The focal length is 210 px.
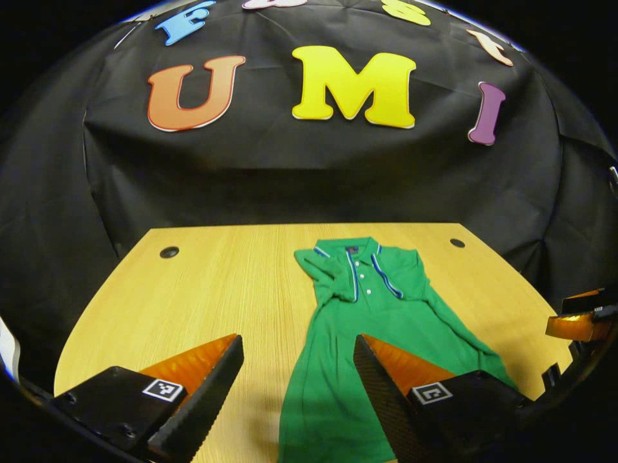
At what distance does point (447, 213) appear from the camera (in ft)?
2.227

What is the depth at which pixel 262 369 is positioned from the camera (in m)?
0.195

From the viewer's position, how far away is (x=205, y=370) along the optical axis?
2.97 inches

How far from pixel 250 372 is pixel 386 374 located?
0.189 metres

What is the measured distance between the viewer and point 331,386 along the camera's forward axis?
177 millimetres

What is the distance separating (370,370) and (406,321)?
206mm

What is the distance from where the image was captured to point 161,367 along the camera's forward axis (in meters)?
0.065

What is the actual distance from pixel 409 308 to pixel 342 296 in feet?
0.381

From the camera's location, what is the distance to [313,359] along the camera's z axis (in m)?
0.212

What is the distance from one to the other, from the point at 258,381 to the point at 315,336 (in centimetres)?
10.3

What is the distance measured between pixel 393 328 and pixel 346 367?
9.5 centimetres

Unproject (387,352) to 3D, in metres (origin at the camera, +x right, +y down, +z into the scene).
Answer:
(0.053, 0.089, 0.105)

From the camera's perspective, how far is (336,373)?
0.196 metres

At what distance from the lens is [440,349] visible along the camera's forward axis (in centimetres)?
21.0

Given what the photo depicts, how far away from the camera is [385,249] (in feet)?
1.403

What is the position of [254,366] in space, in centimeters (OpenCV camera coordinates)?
(-6.5, 19.1, 19.7)

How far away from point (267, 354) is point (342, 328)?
11.0cm

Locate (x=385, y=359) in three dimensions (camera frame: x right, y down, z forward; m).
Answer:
(0.049, 0.089, 0.098)
